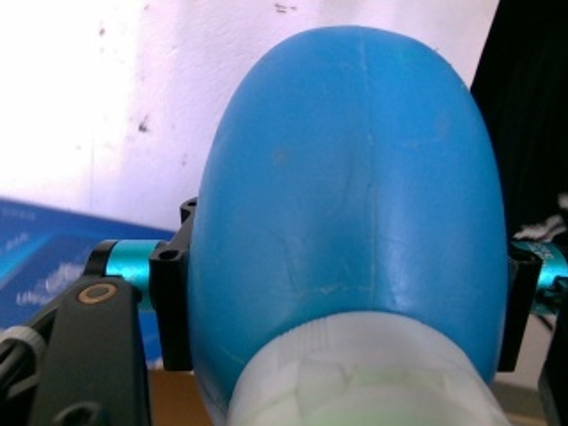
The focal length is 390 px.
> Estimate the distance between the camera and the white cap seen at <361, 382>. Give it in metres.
It's about 0.05 m away.
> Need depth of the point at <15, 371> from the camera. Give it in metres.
The camera is 0.07 m from the point at <15, 371>.
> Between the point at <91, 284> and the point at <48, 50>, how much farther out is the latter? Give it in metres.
About 0.22 m further away.
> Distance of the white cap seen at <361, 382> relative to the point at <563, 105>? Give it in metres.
Around 0.41 m.
